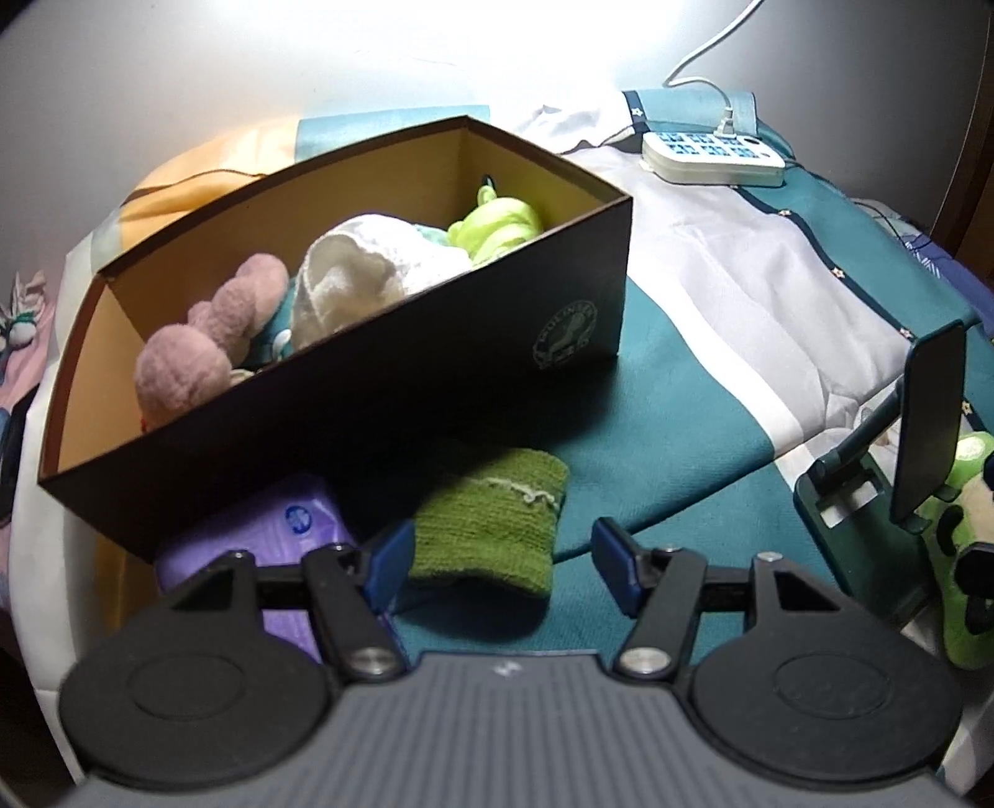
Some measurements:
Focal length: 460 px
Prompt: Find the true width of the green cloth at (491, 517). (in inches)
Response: 2.4 inches

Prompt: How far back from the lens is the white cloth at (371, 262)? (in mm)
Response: 205 millimetres

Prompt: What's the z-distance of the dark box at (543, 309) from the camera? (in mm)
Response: 213 millimetres

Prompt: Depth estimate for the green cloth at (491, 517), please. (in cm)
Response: 19.5 centimetres

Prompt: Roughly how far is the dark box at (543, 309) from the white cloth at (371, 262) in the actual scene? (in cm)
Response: 8.6 centimetres

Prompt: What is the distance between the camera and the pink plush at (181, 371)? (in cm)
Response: 19.7 centimetres

